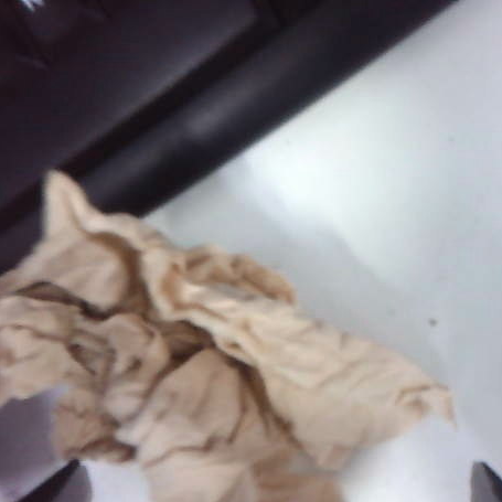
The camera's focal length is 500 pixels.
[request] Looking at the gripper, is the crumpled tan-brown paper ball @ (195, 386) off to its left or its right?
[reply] left
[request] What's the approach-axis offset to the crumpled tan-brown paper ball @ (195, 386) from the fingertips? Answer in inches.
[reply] That'd be 0.5 in.
